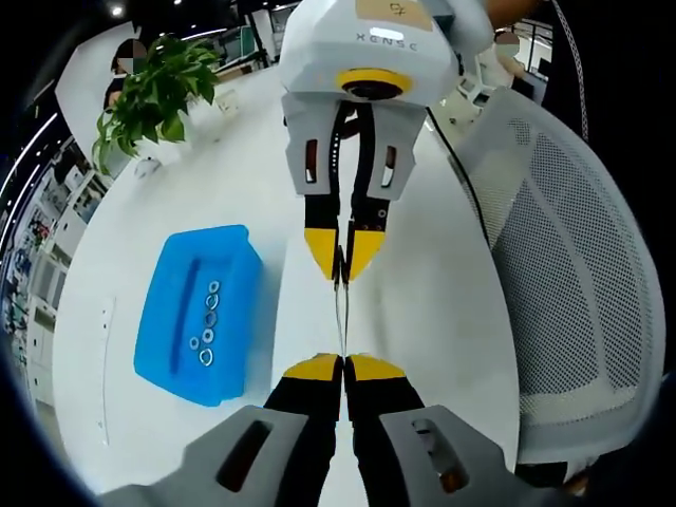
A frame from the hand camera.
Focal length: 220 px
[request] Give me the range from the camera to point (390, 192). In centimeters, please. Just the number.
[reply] 13.3
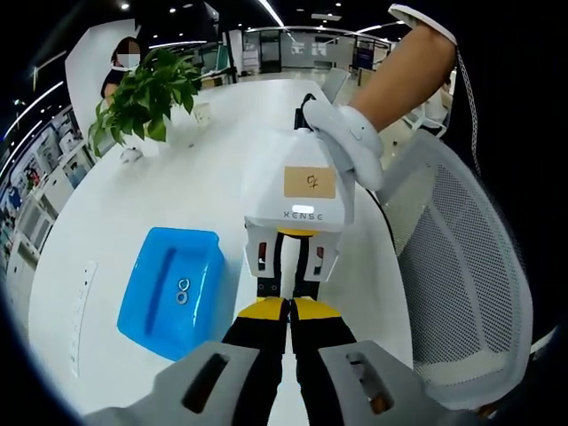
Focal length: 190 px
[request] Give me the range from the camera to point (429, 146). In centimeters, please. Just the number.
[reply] 23.4
